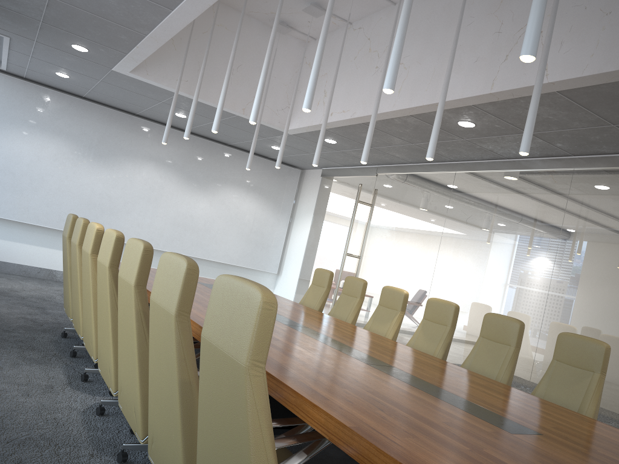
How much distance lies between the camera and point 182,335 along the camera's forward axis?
240 cm

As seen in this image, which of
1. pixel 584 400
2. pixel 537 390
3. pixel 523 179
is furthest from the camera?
pixel 523 179

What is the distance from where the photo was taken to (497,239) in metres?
7.48

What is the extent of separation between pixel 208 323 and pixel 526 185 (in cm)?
629

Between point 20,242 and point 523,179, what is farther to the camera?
point 20,242

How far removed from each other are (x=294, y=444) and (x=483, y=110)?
455 centimetres

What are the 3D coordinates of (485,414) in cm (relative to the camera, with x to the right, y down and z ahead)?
(98, 102, 299)

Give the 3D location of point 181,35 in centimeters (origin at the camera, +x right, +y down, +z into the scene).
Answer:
(-188, -289, 789)

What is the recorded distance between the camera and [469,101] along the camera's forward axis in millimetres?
5606

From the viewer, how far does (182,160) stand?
11.1 metres

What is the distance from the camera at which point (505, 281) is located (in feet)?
23.7

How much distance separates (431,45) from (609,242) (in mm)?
3056

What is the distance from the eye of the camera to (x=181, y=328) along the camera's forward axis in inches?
94.3

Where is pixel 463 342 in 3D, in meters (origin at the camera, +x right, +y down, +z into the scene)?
(2.19, 1.57, 7.59)

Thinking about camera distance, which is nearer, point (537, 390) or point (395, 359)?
point (395, 359)

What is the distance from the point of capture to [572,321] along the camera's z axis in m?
6.31

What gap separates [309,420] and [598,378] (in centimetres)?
288

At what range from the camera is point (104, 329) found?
3.94 m

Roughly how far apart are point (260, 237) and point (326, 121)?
590cm

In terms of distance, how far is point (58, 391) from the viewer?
438 centimetres

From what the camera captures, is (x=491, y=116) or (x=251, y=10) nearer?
(x=491, y=116)

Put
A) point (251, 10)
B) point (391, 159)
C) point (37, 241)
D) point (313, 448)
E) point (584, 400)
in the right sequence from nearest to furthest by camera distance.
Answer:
point (313, 448), point (584, 400), point (251, 10), point (391, 159), point (37, 241)

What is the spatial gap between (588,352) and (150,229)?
8586 millimetres
